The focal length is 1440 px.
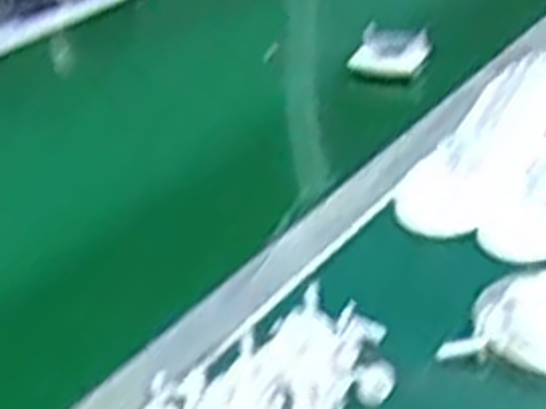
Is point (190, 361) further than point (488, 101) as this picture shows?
No

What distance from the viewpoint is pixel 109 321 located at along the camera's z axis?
2.00 m

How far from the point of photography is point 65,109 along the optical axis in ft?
5.94

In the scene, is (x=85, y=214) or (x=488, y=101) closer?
(x=488, y=101)

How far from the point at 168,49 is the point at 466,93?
551mm

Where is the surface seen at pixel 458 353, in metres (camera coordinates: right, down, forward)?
(0.109, 0.088, 0.840)

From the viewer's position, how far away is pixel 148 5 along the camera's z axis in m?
1.68

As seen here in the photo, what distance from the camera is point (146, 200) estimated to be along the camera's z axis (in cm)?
191.0

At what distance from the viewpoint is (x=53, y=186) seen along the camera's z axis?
6.166ft

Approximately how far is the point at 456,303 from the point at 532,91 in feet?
1.16

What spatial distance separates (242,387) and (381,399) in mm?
77

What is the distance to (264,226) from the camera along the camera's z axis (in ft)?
6.39

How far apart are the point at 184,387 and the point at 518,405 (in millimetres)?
187

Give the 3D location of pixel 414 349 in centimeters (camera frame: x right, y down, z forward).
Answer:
(8.3, 8.6, 84.5)

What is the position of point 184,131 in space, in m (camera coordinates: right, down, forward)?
(-0.112, -0.092, 1.846)

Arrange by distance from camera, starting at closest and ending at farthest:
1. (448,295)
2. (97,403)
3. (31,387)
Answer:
(97,403), (448,295), (31,387)

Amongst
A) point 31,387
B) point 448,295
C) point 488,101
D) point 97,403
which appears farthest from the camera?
point 31,387

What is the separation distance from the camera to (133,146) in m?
1.85

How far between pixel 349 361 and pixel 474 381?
77 mm

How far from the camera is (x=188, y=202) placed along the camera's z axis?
1916 mm

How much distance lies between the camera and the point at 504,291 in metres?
0.89

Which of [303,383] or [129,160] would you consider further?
[129,160]

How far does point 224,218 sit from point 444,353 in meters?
1.10
